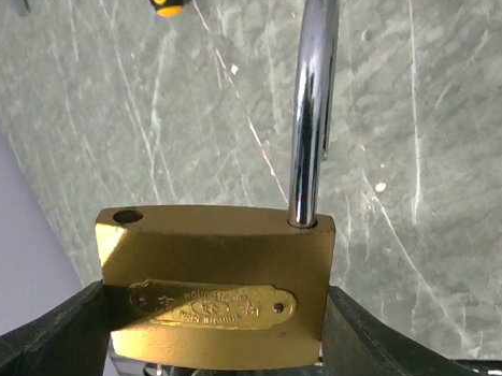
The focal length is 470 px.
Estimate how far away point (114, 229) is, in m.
0.127
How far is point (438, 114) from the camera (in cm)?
26.5
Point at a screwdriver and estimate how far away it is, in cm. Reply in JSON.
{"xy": [163, 4], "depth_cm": 34.0}
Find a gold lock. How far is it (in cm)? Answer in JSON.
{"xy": [217, 273], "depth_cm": 13.0}
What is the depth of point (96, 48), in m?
0.466
